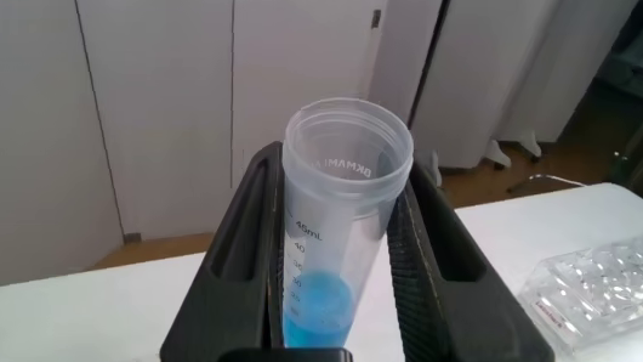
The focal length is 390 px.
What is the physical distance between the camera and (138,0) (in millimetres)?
986

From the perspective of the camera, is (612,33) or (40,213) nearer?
(40,213)

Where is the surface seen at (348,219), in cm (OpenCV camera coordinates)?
(0.7, 1.0, 10.3)

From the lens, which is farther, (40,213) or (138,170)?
(138,170)

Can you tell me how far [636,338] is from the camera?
0.509 meters

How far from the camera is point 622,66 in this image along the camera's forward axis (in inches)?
110.65

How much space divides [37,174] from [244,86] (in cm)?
63.7

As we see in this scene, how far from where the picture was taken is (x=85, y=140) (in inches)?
44.23

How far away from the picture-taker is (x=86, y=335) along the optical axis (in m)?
0.405

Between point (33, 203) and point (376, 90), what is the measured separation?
3.576 feet

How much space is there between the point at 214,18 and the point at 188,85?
0.215m

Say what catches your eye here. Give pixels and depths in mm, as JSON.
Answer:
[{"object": "tube", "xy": [336, 235], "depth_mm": 107}]

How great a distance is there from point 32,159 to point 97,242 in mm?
423

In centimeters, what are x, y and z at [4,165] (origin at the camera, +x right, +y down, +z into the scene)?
(-80.8, -3.8, 93.6)

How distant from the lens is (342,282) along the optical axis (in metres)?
0.124

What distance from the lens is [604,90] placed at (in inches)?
125.36

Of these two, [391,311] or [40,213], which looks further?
[40,213]

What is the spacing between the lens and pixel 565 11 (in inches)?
75.89
